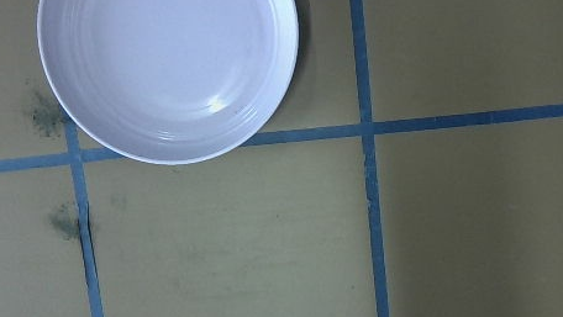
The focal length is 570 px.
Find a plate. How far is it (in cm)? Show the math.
Location: (167, 15)
Opposite edges: (37, 30), (296, 30)
Size in pixels = 296 − 37 = 259 px
True size ≈ 19.8 cm
Depth = focal length × true size ÷ size in pixels = 570 × 19.8 ÷ 259 = 43.6 cm
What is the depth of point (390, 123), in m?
0.457
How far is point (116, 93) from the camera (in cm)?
45.8
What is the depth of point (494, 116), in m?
0.453
